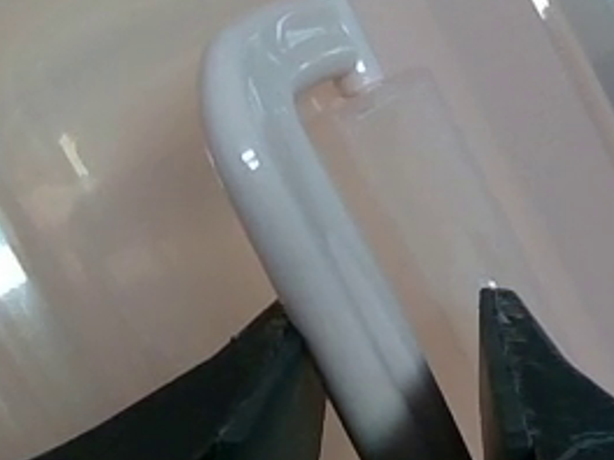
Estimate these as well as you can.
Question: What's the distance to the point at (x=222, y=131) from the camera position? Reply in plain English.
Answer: The depth of the point at (x=222, y=131) is 0.129 metres.

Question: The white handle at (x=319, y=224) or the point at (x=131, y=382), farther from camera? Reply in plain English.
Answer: Given the white handle at (x=319, y=224) and the point at (x=131, y=382), the farther one from the lens is the point at (x=131, y=382).

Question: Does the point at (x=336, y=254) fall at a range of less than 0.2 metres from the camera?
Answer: yes

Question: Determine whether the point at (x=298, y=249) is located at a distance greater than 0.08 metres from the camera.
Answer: yes

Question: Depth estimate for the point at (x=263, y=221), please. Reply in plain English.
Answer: From the lens, the point at (x=263, y=221) is about 0.124 metres away.

